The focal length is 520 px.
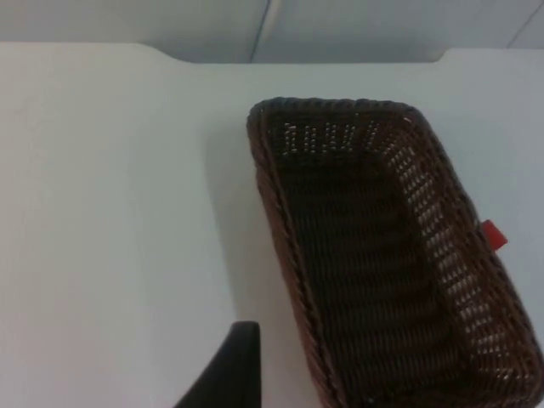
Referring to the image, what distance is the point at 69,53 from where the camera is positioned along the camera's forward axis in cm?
51.9

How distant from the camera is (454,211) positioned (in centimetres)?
46.8

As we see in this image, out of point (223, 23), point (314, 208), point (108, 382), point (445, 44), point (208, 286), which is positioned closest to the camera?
point (108, 382)

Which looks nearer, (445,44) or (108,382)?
(108,382)

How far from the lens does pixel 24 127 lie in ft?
1.499

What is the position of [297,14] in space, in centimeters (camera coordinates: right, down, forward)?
(2.5, -21.6, 57.1)

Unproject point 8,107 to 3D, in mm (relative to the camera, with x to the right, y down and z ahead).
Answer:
(-235, -94, 464)

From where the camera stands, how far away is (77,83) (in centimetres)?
50.2

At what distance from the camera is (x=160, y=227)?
44.2cm

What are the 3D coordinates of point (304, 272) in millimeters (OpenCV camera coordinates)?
(21, 42, 375)

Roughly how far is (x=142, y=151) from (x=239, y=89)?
0.465 feet

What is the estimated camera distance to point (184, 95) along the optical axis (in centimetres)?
53.6

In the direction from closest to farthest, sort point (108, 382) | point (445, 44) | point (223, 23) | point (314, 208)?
point (108, 382)
point (314, 208)
point (223, 23)
point (445, 44)

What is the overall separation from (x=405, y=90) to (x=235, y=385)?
0.593 metres

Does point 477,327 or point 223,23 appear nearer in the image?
point 477,327

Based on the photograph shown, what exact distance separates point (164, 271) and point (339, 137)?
0.712 ft

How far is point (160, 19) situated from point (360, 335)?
1.186 ft

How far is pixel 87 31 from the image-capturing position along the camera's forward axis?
0.516m

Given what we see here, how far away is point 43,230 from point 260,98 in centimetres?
26.7

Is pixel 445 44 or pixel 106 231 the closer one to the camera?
pixel 106 231

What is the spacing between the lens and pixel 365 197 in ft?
1.695

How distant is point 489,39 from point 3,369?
686 mm

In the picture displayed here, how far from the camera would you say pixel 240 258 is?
448 millimetres
